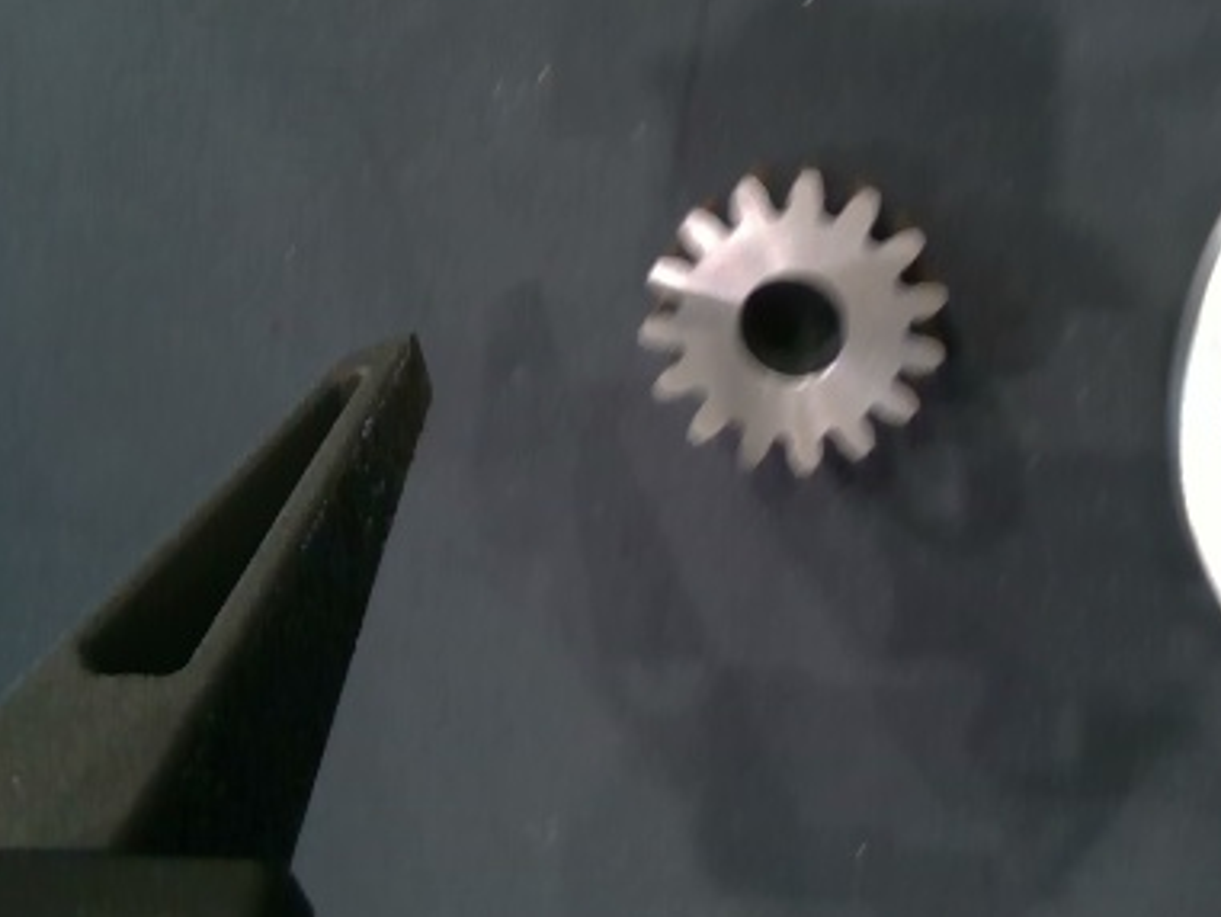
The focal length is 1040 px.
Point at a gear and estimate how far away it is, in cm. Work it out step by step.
Pixel: (802, 357)
Edges: (698, 209), (871, 414)
Size in the image = √((871 - 698)² + (414 - 209)²) = 268 px
True size ≈ 3.7 cm
Distance from the camera = focal length · true size / size in the image = 1040 · 3.7 / 268 = 14.4 cm
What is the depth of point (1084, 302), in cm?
16.4
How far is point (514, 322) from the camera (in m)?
0.17
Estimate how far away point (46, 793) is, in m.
0.07
